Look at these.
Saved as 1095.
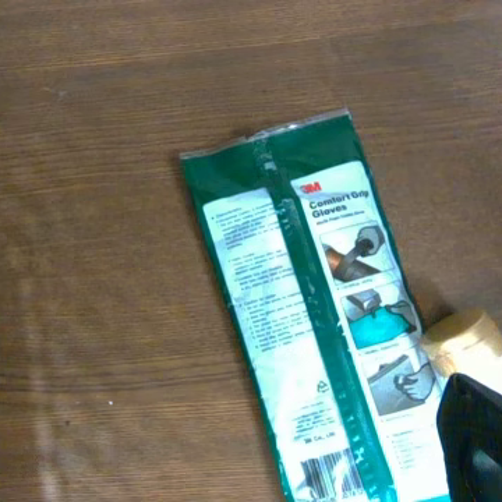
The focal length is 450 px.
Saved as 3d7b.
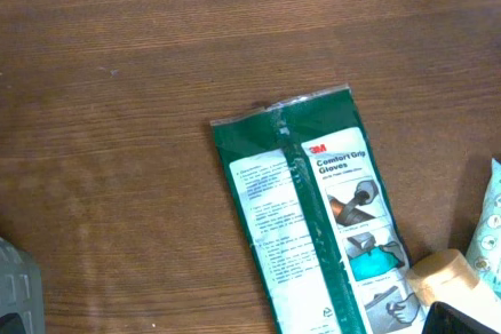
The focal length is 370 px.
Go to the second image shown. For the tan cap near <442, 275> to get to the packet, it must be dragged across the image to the left.
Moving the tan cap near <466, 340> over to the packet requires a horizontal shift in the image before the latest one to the left.
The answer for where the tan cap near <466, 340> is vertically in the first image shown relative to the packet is down.
